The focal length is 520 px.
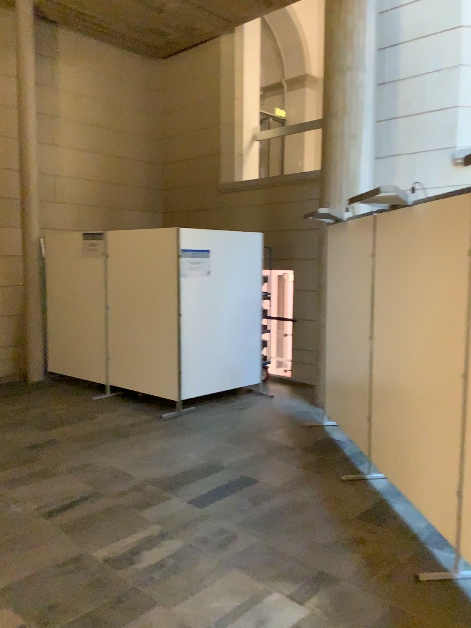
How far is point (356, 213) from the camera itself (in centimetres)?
398

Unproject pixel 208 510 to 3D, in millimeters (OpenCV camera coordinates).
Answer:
(-165, 1290, 3297)

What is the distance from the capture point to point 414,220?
10.3ft

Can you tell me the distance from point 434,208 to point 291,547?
203 cm

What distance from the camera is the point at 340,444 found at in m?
4.45

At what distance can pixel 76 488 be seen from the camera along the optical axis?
359 centimetres

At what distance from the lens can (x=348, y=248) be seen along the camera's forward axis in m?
4.27

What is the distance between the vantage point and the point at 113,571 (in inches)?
105

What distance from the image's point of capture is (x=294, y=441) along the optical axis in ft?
14.9

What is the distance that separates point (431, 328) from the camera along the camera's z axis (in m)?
2.91

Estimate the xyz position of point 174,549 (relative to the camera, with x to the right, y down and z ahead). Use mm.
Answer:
(-332, 1332, 2855)

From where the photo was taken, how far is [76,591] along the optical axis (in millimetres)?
2498

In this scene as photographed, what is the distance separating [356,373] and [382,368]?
1.87 feet

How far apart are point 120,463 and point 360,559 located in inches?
78.7

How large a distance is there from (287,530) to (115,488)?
1.26 m

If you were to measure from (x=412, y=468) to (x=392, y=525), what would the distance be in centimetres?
36

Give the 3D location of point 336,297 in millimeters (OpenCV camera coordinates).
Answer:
(892, -90, 4559)

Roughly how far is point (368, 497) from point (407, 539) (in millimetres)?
535
